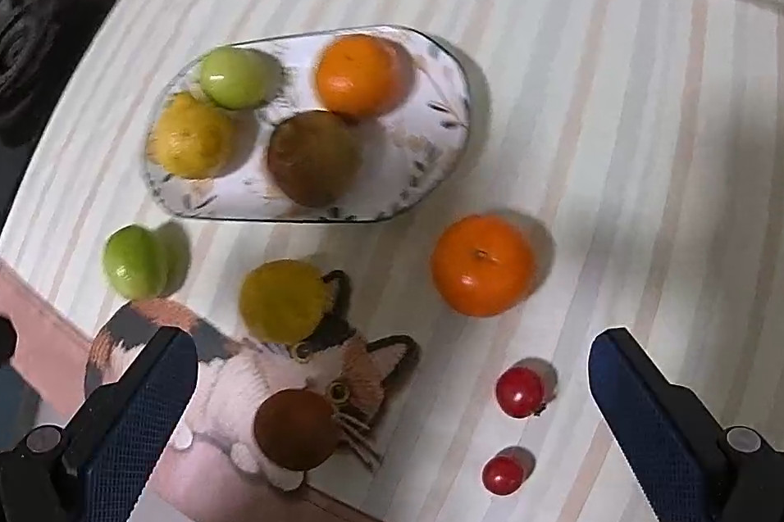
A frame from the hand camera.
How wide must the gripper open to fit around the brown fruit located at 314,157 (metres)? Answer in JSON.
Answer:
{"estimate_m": 0.059}
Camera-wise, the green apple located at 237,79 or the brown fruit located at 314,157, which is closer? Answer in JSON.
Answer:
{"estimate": "brown fruit"}
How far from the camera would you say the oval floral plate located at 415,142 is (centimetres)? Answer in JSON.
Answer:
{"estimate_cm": 35.6}
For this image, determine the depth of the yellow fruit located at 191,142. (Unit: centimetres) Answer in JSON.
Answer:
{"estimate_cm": 34.3}
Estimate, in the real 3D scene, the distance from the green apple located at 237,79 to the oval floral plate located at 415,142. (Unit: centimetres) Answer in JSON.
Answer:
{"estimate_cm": 14.3}
